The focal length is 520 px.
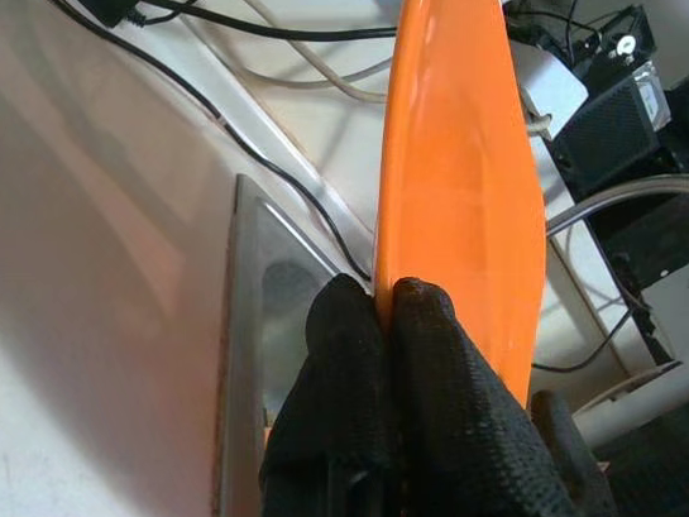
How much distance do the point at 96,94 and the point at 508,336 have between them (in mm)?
270

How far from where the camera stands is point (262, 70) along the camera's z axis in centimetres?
46.3

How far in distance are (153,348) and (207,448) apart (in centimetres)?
5.0

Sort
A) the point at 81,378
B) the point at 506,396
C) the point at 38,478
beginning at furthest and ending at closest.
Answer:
the point at 81,378, the point at 38,478, the point at 506,396

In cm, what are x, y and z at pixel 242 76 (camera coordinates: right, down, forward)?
(-9.3, -16.3, 46.1)

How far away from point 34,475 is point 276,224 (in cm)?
30.5

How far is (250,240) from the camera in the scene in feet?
1.222

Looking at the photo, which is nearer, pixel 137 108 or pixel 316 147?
pixel 137 108

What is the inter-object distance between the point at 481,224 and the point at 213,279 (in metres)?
0.170

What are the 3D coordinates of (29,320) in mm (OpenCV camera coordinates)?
(-114, 23, 180)

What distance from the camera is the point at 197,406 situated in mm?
228

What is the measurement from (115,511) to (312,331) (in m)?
0.135

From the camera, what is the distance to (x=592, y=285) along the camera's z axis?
0.641 metres

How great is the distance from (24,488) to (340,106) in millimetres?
419

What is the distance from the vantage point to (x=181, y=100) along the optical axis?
40.6cm

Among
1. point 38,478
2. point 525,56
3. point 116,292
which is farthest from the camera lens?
point 525,56

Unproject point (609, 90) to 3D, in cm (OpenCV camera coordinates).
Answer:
(32.1, -20.3, 62.6)

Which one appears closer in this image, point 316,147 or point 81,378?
point 81,378

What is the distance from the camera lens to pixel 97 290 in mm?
215

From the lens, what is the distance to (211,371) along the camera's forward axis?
0.250 m

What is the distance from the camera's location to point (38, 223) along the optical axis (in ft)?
0.688

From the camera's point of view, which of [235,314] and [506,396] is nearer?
[506,396]

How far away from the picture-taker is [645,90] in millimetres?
645
